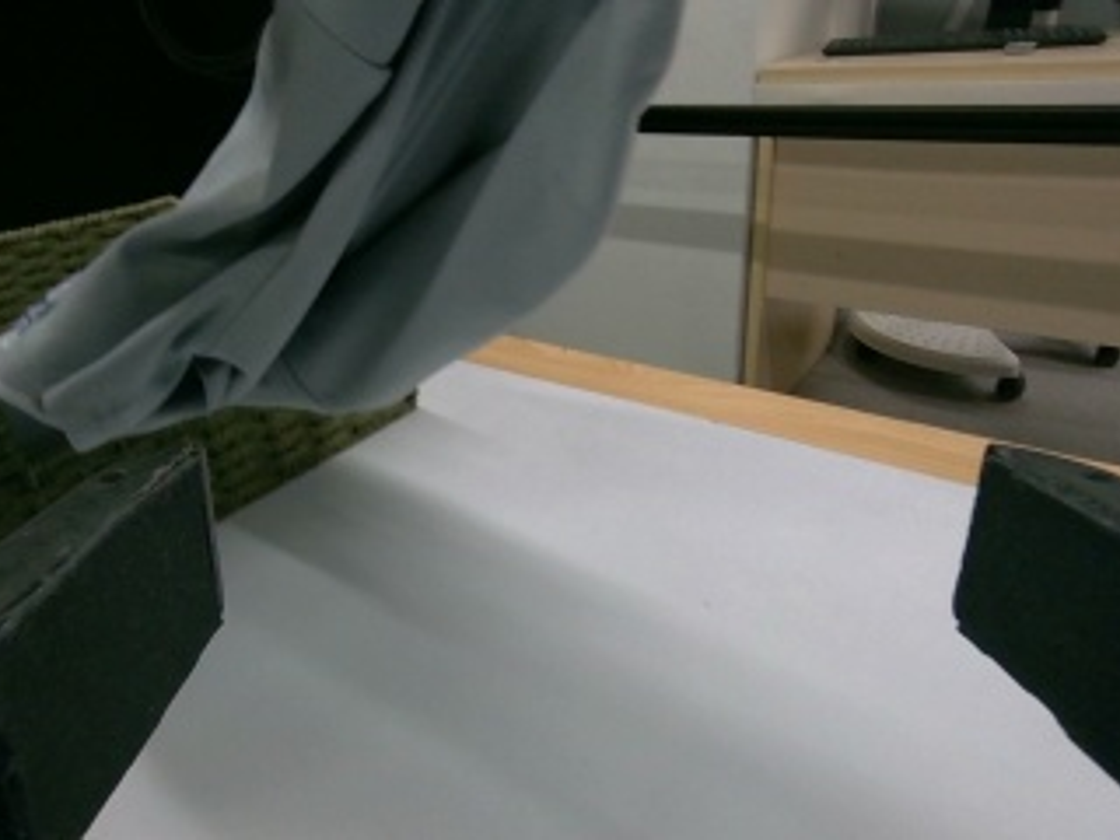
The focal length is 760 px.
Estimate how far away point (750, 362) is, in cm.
156.5
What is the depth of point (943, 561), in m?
0.334
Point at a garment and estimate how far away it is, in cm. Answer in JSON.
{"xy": [390, 211], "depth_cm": 25.4}
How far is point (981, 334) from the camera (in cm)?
178.2
